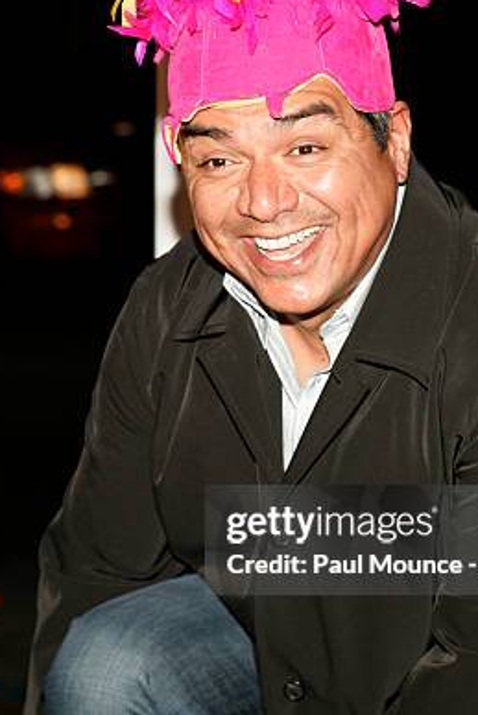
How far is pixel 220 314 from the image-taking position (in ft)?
8.13

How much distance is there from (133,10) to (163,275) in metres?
0.43

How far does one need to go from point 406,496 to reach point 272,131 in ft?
1.61

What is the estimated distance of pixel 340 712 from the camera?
2354 millimetres

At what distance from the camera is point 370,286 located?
7.68 ft

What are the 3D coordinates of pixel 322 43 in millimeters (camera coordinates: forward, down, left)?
(2196, -380, -100)

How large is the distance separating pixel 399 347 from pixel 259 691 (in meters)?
0.57

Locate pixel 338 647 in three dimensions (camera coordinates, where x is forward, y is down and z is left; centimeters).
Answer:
(234, 37, -13)

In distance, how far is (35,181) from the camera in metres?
9.99

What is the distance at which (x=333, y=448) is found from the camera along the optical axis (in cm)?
232

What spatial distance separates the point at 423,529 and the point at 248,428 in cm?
27

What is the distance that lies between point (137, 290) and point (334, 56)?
21.6 inches

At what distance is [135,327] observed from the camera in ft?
8.40

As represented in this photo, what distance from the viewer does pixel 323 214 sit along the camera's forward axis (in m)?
2.25

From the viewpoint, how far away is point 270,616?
238 centimetres

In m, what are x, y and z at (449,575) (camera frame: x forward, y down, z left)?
(2.25, 0.27, -0.26)

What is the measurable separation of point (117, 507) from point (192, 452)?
186mm

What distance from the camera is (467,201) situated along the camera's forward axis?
2394 millimetres
